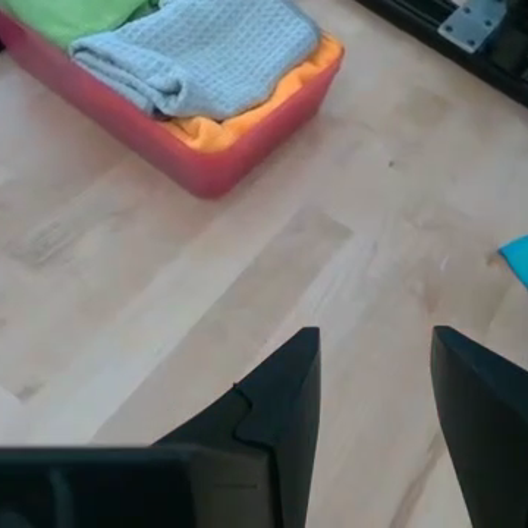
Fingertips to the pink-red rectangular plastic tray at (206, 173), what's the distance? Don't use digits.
Twenty-eight centimetres.

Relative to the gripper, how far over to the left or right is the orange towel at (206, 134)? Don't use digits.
Left by ten centimetres.

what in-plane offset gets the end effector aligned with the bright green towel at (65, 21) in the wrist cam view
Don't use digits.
Left by twenty-two centimetres, up by eleven centimetres.

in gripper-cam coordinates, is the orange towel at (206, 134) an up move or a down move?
Up.

